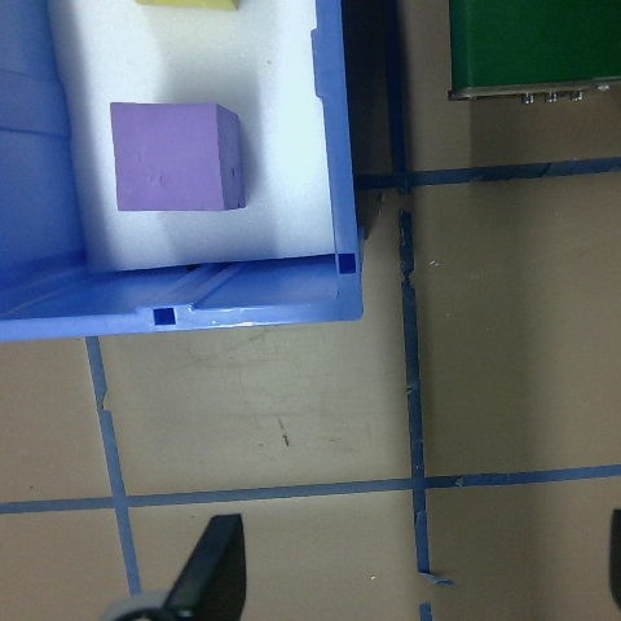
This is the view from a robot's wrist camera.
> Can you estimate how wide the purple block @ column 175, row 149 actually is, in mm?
72 mm
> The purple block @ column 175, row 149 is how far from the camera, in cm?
33.2 cm
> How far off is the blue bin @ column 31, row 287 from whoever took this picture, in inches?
13.4 in
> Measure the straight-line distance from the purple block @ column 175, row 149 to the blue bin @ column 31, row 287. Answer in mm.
115 mm
